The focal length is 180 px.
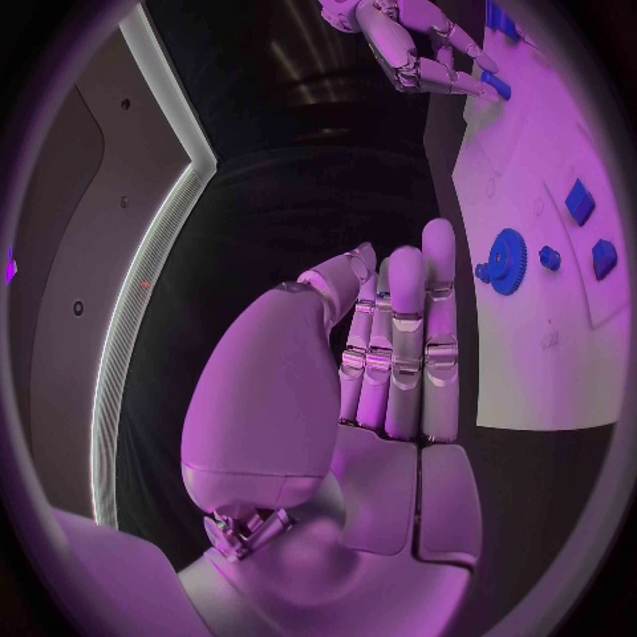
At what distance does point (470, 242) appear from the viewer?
0.241 metres

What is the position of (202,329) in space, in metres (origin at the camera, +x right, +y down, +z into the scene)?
(-0.563, 0.033, 0.754)

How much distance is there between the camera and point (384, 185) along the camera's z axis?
0.793 m

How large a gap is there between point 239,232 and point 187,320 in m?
0.454

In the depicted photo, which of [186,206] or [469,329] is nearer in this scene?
[469,329]

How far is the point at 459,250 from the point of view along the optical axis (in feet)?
0.926

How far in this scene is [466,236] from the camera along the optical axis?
0.253m

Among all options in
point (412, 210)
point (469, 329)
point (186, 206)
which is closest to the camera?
point (469, 329)

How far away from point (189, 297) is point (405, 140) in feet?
4.657

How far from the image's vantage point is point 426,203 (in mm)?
729

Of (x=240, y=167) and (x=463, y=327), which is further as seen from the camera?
(x=240, y=167)

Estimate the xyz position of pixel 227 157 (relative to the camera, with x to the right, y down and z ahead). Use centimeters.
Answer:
(-70.1, -98.3, 104.3)

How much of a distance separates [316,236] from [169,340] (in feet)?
2.877

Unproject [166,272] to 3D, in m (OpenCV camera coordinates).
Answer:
(-0.991, -0.249, 0.899)

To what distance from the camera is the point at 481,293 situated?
21.3cm

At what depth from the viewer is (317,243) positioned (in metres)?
0.765

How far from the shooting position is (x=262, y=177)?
0.951m

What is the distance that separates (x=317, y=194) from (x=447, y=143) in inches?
26.11

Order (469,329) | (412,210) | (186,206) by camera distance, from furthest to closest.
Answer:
(186,206)
(412,210)
(469,329)

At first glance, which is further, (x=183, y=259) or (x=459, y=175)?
(x=183, y=259)

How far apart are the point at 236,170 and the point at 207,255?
0.581 m

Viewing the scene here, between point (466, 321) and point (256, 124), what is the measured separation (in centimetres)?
134.5

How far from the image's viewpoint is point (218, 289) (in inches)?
31.22
